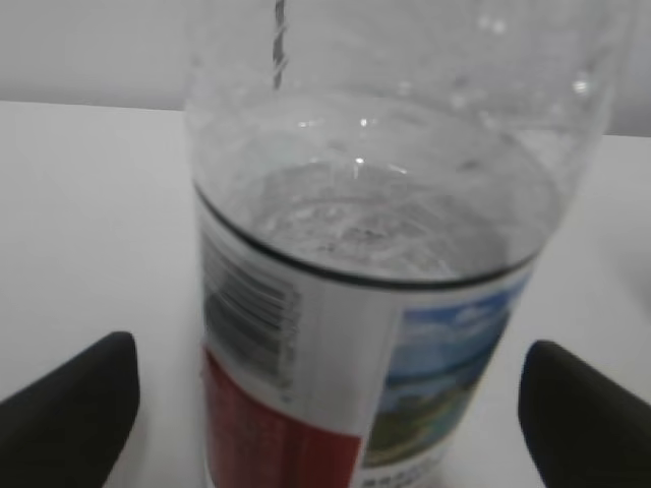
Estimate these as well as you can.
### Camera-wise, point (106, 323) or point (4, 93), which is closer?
Point (106, 323).

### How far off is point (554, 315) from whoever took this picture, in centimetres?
25.5 cm.

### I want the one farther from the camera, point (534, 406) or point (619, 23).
Point (619, 23).

